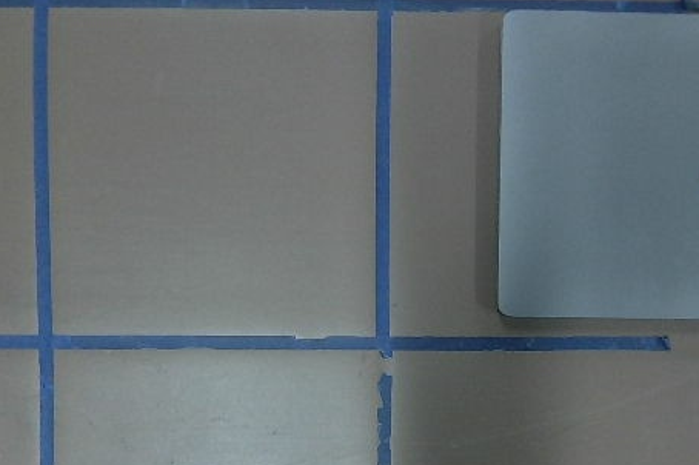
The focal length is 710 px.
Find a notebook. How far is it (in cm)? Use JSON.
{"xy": [693, 157], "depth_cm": 50.0}
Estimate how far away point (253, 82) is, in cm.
50.1
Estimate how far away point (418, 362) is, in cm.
51.2
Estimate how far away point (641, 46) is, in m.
0.497
